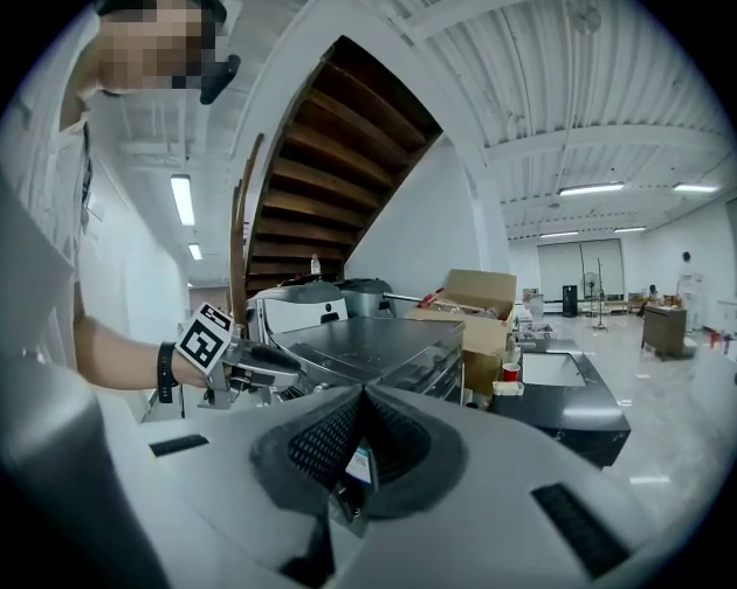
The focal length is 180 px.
please estimate depth for the spot at pixel <442, 171>
Give it in centimeters. Round it. Don't use digits.
Answer:
one hundred forty-three centimetres
Can you tell how far the spot at pixel <387, 133> is from the camera? Give it in centimeters. Round it. Don't use digits.
Answer:
one hundred twenty-three centimetres
Distance of the spot at pixel <496, 234> from the lens? Give it in centimeters. Round it. Don't use digits.
Answer:
one hundred seventy-eight centimetres
